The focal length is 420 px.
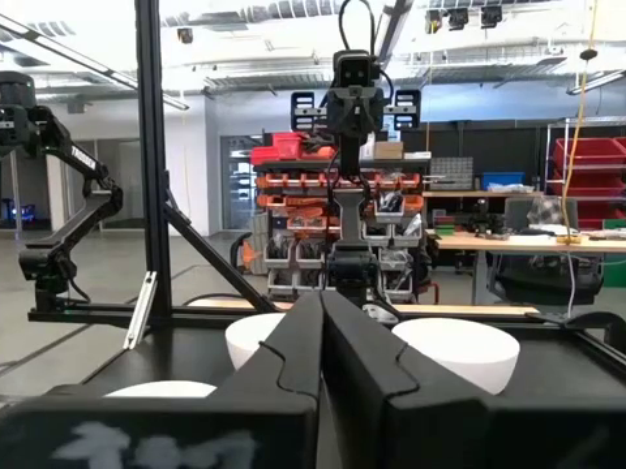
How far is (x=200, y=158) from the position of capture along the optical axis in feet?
17.710

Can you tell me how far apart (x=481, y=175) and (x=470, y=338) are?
376.7 cm

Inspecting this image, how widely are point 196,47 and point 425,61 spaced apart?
2.700m

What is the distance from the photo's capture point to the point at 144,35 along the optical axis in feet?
2.395

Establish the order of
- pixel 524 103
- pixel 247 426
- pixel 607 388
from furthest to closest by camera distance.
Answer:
pixel 524 103 > pixel 607 388 > pixel 247 426

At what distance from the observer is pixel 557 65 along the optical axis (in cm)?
512.1

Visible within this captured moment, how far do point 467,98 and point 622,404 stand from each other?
580.0cm

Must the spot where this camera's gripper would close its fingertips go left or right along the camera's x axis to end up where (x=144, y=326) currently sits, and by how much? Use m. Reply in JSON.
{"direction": "left", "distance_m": 0.301}

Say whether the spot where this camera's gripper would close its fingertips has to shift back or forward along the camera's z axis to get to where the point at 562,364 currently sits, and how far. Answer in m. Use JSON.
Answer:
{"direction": "forward", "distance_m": 0.532}

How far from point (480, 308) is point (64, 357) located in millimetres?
2677

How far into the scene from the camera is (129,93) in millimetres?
5108

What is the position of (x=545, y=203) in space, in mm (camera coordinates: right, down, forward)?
(1429, -189, 2715)

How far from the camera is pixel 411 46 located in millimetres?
4771

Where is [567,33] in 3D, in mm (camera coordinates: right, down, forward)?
(2702, -2151, 4697)

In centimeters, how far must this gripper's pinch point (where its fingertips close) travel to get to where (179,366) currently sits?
56.9

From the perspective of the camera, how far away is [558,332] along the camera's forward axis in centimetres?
75.1

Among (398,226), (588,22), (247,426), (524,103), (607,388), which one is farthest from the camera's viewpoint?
(524,103)

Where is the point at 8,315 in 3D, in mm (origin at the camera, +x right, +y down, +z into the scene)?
(-2543, 681, 3266)

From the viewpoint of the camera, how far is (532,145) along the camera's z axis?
4.150 m

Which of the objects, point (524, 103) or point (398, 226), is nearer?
point (398, 226)

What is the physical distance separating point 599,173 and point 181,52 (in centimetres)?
447.6

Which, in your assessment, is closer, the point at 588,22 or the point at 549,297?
the point at 549,297

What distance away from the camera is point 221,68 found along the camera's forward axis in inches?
202.71

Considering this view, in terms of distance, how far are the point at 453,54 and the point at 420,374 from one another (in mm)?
5580

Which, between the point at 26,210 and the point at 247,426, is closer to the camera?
the point at 247,426

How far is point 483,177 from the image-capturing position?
401.6cm

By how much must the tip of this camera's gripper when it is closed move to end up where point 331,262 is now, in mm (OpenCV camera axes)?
(30, 31, 646)
